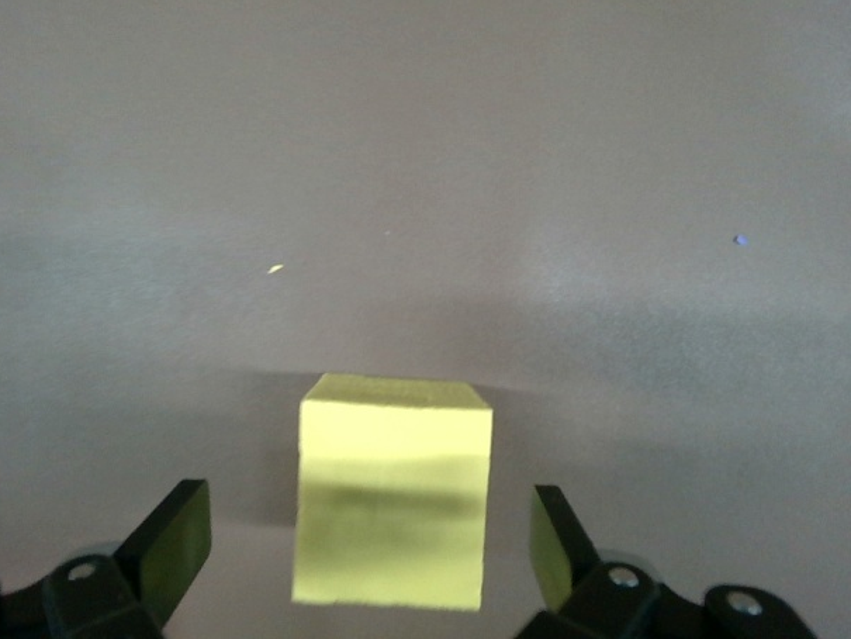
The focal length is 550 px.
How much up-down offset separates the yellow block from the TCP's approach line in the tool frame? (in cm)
1.8 centimeters up.
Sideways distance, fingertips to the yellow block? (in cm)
0.7 centimeters right.
